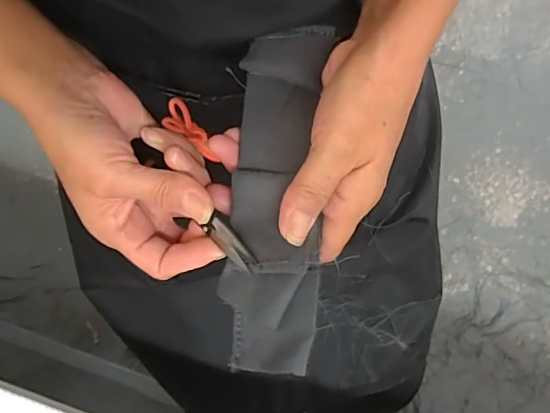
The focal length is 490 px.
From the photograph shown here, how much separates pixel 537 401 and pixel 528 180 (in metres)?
0.495

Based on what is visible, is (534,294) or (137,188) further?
(534,294)

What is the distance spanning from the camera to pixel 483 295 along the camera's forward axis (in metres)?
1.105

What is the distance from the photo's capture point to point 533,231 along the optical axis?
1.135 metres

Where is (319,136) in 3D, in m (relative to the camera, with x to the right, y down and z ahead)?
(0.020, -0.031, 0.222)

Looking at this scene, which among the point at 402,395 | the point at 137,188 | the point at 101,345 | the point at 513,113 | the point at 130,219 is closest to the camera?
the point at 137,188

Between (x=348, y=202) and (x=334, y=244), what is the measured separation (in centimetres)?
2.5

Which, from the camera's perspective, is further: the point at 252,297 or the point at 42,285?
the point at 42,285

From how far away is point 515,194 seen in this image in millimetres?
1162

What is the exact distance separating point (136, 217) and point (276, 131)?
89 mm

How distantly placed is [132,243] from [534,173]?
115.1 cm

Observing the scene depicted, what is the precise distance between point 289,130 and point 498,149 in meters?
1.078

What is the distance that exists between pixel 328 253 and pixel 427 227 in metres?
0.220

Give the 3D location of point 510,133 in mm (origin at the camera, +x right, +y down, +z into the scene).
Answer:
(577, -179, 1206)

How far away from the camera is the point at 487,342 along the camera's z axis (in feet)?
3.517

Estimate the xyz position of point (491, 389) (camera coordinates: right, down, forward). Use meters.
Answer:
(0.487, 0.410, 1.104)

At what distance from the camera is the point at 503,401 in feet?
3.586

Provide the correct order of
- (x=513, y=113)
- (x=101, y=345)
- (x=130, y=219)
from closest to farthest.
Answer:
(x=130, y=219), (x=101, y=345), (x=513, y=113)

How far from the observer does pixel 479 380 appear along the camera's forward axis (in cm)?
108.5

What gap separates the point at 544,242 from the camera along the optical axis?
3.694ft

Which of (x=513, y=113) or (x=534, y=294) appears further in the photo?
(x=513, y=113)

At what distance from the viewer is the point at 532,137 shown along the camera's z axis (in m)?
1.208

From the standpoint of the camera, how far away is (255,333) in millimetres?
253
